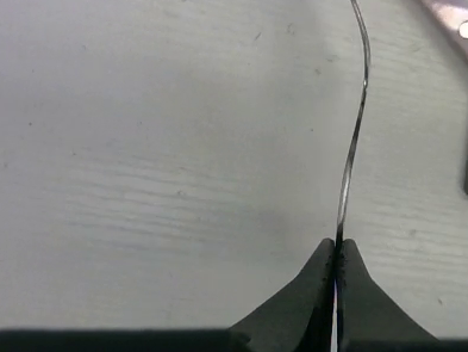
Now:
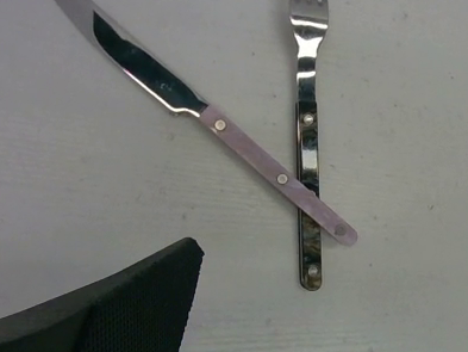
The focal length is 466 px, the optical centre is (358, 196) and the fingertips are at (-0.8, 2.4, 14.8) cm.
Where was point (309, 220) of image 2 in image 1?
out of view
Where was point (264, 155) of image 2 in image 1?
out of view
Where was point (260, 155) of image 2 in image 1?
out of view
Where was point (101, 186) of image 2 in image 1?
[207, 14]
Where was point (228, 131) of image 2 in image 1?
out of view
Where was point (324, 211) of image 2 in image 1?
out of view
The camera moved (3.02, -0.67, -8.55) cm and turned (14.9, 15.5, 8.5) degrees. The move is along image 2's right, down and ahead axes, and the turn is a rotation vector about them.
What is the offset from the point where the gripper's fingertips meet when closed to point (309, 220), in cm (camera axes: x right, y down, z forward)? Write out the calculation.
Match in image 1: out of view, so can't triangulate
Depth ≈ 28.1 cm
Right of the camera = (x − centre x) × depth / focal length = (309 − 358) × 28.1 / 466 = -3.0 cm
Down from the camera = (y − centre y) × depth / focal length = (220 − 196) × 28.1 / 466 = 1.4 cm
Offset = (right, down, depth) − fingertips = (-3.0, 1.4, 28.1) − (-0.8, 2.4, 14.8) = (-2.2, -1.0, 13.3) cm
Between the fingers? no
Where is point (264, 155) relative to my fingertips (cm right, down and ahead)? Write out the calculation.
Match in image 1: out of view, so can't triangulate
Depth ≈ 26.7 cm
Right of the camera = (x − centre x) × depth / focal length = (264 − 358) × 26.7 / 466 = -5.4 cm
Down from the camera = (y − centre y) × depth / focal length = (155 − 196) × 26.7 / 466 = -2.3 cm
Offset = (right, down, depth) − fingertips = (-5.4, -2.3, 26.7) − (-0.8, 2.4, 14.8) = (-4.6, -4.7, 11.9) cm
Between the fingers? no
